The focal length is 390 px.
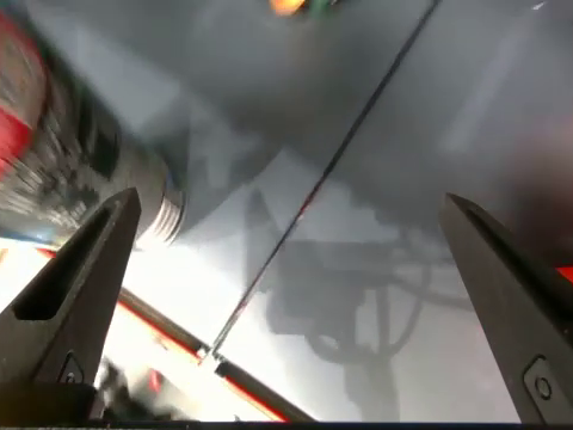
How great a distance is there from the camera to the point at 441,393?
0.238 metres

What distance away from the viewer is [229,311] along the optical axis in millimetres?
243

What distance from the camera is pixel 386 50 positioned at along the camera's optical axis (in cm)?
28.1

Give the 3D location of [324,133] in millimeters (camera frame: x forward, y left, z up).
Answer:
(267, -25, 56)

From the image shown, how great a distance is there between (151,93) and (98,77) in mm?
41

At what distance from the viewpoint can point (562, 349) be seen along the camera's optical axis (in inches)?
2.92

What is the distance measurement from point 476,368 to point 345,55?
22.2 centimetres

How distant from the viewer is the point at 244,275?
0.810 ft

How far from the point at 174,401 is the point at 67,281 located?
0.614 ft

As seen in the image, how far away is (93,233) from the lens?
0.315ft

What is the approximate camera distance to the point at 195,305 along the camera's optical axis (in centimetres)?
24.3

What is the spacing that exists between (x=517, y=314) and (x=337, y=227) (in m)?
0.169

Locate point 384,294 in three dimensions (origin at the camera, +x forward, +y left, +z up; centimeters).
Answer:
(24.8, -6.2, -5.0)

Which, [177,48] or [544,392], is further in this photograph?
[177,48]

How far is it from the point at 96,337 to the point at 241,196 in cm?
17.4

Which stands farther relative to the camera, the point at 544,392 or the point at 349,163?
the point at 349,163

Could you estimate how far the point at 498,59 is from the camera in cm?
28.3

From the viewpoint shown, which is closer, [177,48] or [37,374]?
[37,374]

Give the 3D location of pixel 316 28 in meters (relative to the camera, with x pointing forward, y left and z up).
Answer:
(0.283, -0.022, 0.135)

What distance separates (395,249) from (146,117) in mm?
189

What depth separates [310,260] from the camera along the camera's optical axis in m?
0.251
